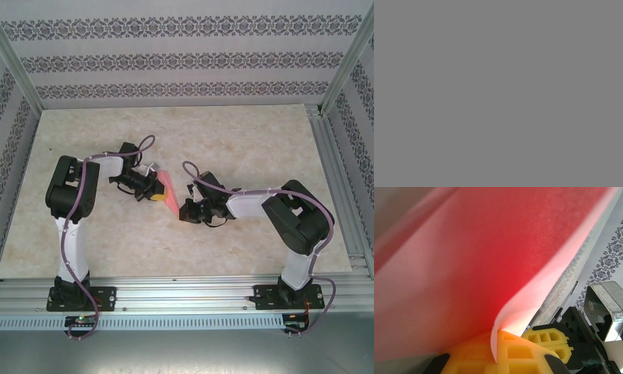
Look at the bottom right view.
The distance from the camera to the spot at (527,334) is 0.163 m.
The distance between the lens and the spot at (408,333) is 0.061 m.
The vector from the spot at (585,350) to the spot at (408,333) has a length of 0.152 m.
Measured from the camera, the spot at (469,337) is 0.079 m away.
